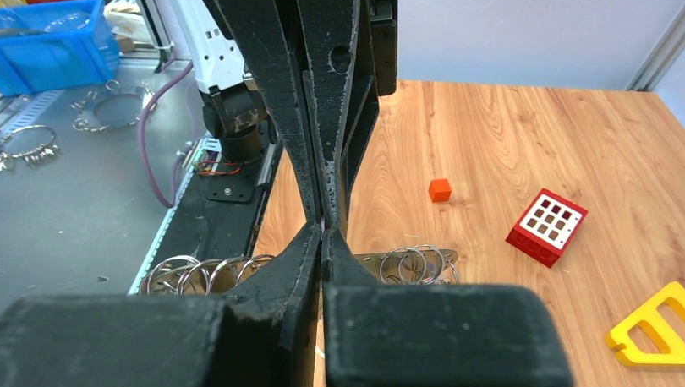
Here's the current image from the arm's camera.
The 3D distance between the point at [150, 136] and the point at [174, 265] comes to 28.1 cm.
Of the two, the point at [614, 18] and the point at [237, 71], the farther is the point at [614, 18].
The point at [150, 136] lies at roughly 63.2 cm from the camera.
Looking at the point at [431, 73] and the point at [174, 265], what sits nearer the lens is the point at [174, 265].
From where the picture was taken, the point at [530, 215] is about 48.8 cm away.
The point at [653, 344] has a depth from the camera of 41.1 cm.
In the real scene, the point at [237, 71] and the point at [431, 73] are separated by 47.3 cm, point to point.
